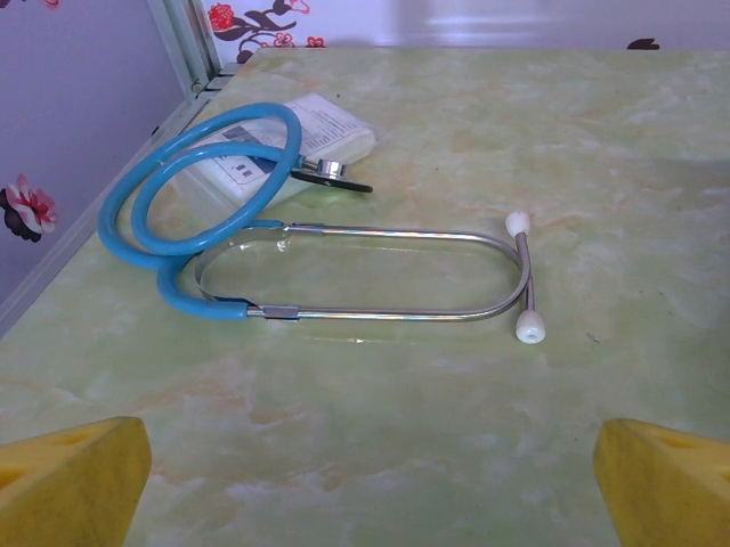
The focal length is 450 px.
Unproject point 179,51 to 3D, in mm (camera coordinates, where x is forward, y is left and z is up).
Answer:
(428, 178, 213)

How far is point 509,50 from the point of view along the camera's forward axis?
380 millimetres

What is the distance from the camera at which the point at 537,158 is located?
27.6cm

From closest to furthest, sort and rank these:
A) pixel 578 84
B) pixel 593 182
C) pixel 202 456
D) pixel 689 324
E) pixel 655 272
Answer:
pixel 202 456 → pixel 689 324 → pixel 655 272 → pixel 593 182 → pixel 578 84

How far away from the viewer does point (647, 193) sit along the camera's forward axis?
246 millimetres

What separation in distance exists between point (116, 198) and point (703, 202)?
0.33m

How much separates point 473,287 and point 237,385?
115mm

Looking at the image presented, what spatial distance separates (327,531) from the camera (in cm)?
14.8

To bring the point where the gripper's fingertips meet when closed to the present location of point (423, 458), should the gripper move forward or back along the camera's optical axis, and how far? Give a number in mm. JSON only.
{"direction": "forward", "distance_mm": 66}

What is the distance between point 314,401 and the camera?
18.0cm

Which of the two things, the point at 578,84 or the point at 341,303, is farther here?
the point at 578,84

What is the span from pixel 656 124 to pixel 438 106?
14.4 cm

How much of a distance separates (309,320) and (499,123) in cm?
19.8

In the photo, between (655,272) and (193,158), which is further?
(193,158)

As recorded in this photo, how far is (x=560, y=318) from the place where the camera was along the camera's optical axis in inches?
7.73

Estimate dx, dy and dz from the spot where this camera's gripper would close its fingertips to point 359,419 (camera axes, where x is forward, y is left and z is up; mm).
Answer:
(78, 3, -27)

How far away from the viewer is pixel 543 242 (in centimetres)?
22.8

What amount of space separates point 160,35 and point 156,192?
23.9 centimetres

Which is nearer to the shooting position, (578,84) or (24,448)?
(24,448)

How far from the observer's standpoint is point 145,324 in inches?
8.40

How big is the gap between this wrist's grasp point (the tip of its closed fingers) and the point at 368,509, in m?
0.07

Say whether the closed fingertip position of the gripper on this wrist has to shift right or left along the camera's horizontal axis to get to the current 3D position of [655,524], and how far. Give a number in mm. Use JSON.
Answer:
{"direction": "right", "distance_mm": 48}

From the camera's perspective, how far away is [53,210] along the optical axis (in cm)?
32.2

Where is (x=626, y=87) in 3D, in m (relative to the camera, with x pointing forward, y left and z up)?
(0.324, -0.191, 0.136)

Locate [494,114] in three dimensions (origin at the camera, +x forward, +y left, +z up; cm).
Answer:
(31.5, -9.1, 11.2)

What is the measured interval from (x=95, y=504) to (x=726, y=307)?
0.773ft

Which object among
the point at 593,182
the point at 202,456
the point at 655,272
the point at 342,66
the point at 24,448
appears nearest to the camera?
the point at 24,448
